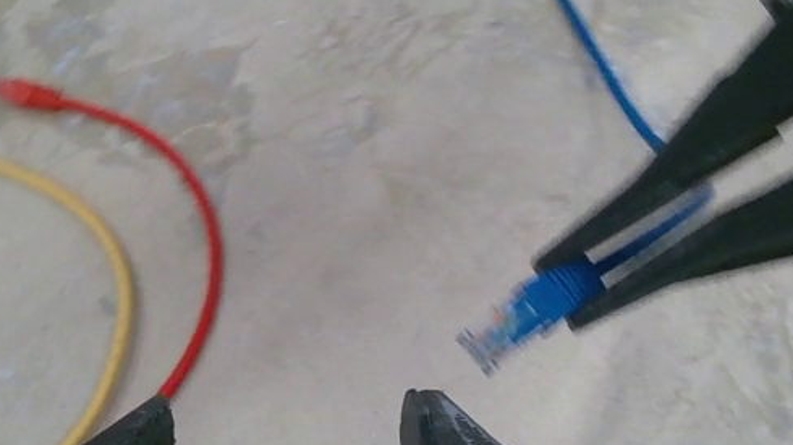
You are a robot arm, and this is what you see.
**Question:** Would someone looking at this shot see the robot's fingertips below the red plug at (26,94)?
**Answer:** Yes.

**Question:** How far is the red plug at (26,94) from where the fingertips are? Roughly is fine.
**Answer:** 11 in.

